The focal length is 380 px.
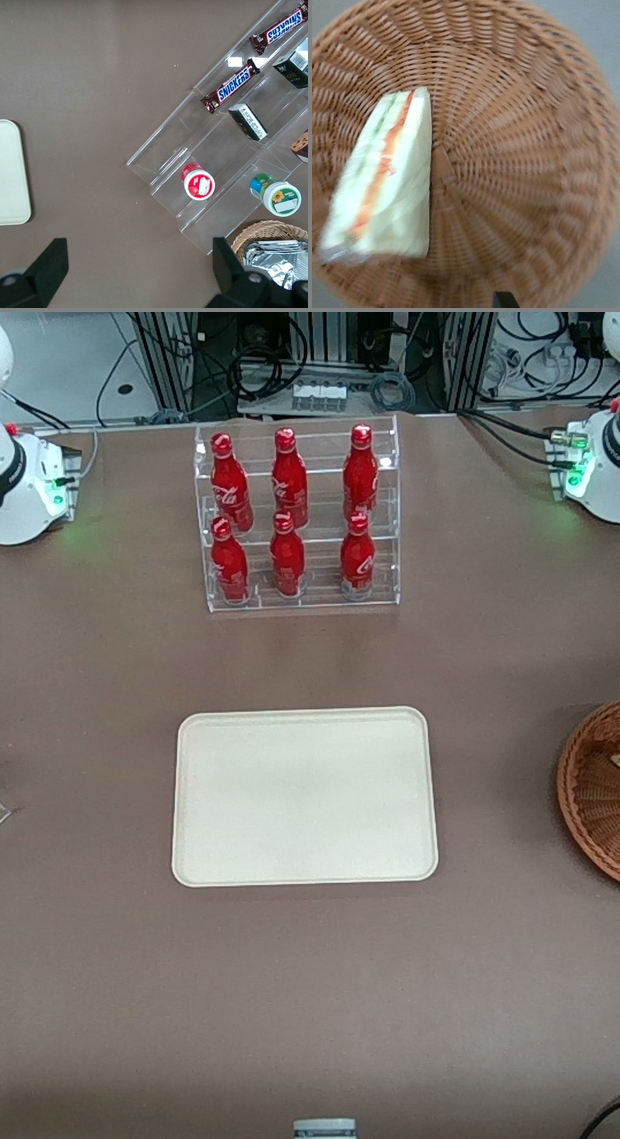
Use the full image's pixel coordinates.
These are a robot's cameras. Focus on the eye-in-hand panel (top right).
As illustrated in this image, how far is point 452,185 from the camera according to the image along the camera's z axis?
350 mm

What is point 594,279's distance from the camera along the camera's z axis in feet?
1.145

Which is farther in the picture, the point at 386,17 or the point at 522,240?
the point at 522,240

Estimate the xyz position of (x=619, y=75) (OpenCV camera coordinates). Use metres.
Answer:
(0.123, -0.063, 0.333)

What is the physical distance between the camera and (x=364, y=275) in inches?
13.69

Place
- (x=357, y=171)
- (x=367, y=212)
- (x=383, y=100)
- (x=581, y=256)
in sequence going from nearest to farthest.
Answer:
(x=367, y=212) → (x=357, y=171) → (x=581, y=256) → (x=383, y=100)

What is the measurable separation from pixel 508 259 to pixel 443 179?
0.091m

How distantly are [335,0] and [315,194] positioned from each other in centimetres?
19.1

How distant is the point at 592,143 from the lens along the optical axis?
0.966 feet

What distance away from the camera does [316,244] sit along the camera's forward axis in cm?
34.0

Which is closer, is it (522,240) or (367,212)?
(367,212)

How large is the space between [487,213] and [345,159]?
0.146m

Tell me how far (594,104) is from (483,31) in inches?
4.14

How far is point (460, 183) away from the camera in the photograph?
34.9 cm

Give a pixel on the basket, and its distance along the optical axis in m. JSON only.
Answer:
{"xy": [526, 148], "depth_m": 0.335}

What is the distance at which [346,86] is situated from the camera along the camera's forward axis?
13.94 inches

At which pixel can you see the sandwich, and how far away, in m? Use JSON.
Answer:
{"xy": [389, 173], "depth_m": 0.263}

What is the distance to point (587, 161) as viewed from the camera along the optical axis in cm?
30.2

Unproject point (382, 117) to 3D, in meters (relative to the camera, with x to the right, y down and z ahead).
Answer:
(-0.069, -0.030, 0.309)
